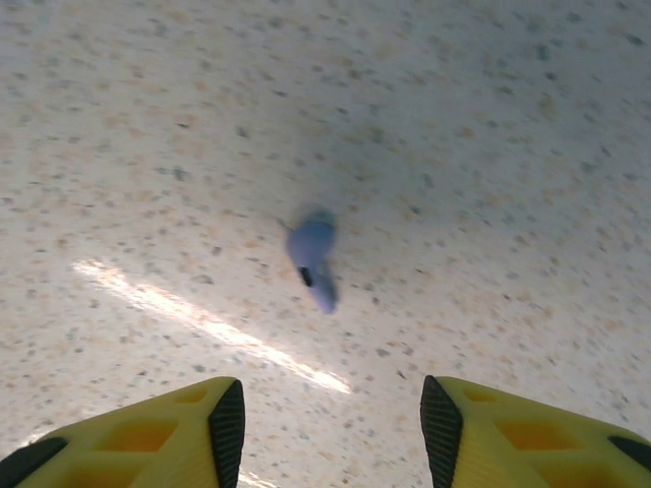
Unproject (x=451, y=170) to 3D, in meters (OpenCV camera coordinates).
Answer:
(0.041, -0.026, 0.133)

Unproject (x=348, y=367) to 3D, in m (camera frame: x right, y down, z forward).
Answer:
(0.008, 0.045, 0.152)

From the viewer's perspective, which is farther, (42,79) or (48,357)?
(48,357)

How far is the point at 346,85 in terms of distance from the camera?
0.418 ft

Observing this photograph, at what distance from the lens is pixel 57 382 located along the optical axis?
15.8 cm

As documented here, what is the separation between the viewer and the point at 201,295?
0.481 ft

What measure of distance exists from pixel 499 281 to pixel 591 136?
5.6 centimetres

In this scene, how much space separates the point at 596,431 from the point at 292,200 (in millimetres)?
103

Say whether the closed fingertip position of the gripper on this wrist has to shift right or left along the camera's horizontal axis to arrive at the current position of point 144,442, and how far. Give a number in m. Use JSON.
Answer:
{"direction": "left", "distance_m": 0.034}

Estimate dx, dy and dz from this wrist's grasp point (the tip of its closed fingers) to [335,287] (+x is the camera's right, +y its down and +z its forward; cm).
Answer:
(0.2, -2.0, 5.1)

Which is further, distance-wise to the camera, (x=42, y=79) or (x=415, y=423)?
(x=415, y=423)

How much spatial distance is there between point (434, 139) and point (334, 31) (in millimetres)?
47

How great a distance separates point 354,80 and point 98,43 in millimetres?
83

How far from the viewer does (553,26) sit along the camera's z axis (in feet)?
0.398

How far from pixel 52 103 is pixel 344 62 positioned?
0.098 m

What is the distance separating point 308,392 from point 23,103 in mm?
143

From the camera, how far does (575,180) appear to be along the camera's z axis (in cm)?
13.2

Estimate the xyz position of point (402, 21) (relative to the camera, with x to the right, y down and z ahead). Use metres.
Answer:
(0.023, -0.070, 0.122)

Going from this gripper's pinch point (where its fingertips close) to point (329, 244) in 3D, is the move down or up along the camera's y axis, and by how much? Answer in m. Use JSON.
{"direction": "up", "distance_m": 0.036}

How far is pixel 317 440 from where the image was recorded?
0.160m

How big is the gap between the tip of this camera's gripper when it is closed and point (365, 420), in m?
0.074

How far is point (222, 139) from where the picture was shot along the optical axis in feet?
0.436

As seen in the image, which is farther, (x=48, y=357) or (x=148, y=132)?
(x=48, y=357)

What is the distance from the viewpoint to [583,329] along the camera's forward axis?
14.5 cm

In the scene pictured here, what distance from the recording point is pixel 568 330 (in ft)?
0.475
